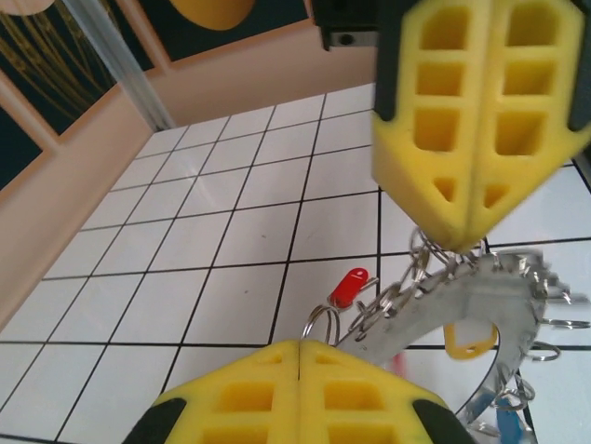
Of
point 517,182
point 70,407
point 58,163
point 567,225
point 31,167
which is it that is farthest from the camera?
point 58,163

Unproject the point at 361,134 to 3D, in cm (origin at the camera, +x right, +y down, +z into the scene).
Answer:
(9.7, -12.9, 54.3)

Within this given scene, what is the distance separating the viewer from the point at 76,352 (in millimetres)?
416

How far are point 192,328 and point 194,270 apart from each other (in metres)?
0.084

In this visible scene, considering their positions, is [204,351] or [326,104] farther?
[326,104]

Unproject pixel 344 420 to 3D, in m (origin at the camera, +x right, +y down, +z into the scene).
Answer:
(0.008, 0.032, 0.058)

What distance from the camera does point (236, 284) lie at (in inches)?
16.20

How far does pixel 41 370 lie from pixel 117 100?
22.55 inches

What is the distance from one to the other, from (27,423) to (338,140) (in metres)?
0.505

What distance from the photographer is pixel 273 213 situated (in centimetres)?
48.0

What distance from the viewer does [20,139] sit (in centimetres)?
58.3

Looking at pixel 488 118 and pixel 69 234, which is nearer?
pixel 488 118

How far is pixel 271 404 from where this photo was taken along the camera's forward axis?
0.218 feet

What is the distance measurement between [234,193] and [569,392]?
1.427ft

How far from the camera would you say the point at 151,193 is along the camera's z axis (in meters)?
0.625

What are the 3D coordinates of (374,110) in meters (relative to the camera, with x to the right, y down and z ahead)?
(0.020, -0.028, 0.092)

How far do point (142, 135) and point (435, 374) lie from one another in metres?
0.784

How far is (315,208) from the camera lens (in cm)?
45.8

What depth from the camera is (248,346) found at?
0.349 m

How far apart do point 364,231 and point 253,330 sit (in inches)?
6.23

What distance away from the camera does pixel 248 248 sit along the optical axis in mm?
448

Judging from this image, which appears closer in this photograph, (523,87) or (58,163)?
(523,87)

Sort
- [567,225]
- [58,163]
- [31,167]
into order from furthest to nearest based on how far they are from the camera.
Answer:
1. [58,163]
2. [31,167]
3. [567,225]
